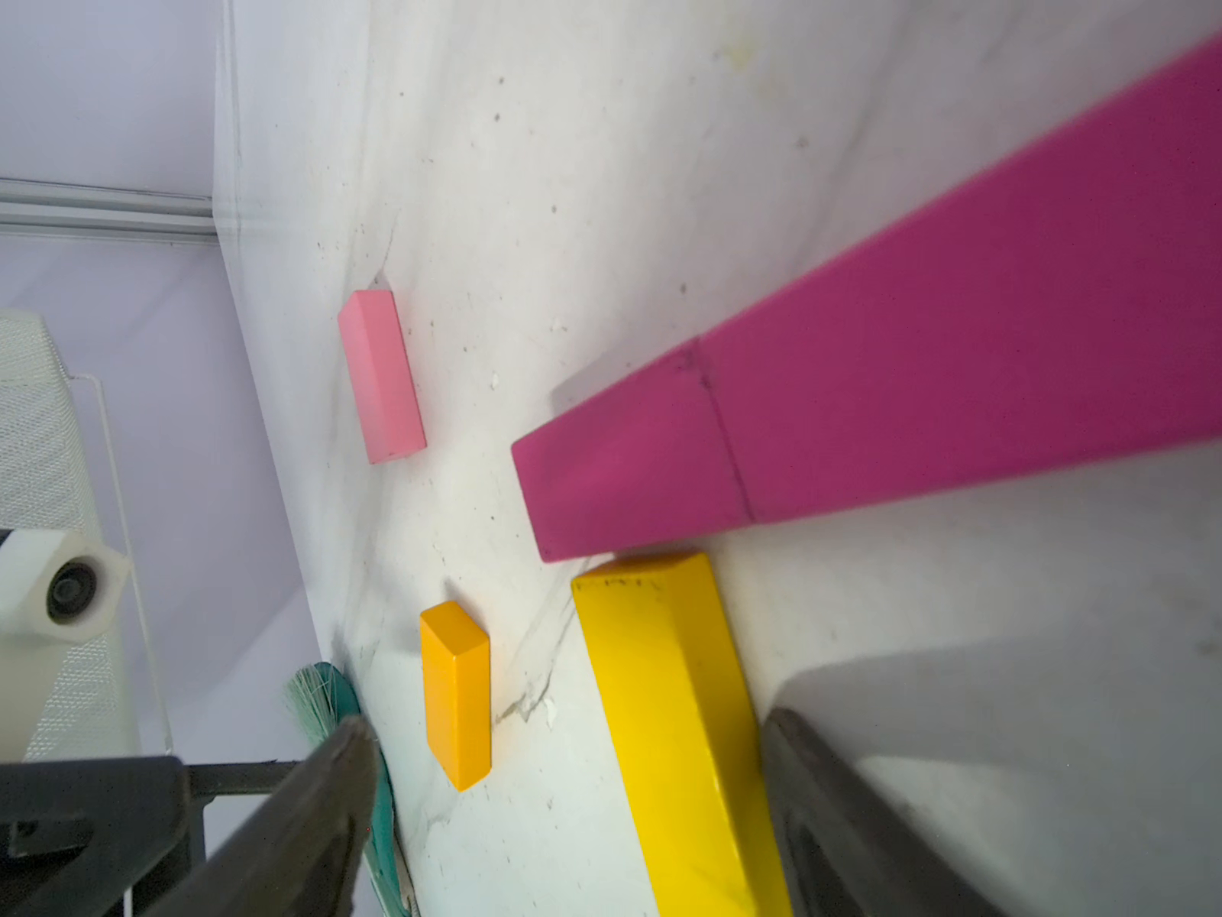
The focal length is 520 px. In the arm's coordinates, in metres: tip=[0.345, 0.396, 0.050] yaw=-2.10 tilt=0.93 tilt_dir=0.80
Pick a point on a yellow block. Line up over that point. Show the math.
Yellow block: pixel (674, 715)
Spot straight below the gripper: (639, 696)
Offset right in the picture ≈ 0.008 m
Offset up in the picture ≈ 0.001 m
Picture right, in the arm's axes = (cos(yaw), sin(yaw)) = (cos(-2.10), sin(-2.10)) = (-0.505, -0.863)
Picture up, in the arm's axes = (-sin(yaw), cos(yaw)) = (0.863, -0.505)
Move = offset right * picture right + offset up * picture up = 0.008 * (-0.505, -0.863) + 0.001 * (0.863, -0.505) = (-0.003, -0.007) m
Target = tip + move = (0.345, 0.396) + (-0.003, -0.007) = (0.342, 0.389) m
Distance to move = sqrt((-0.003)^2 + (-0.007)^2) = 0.008 m
Already lined up (within 0.02 m)? 0.008 < 0.02, so yes
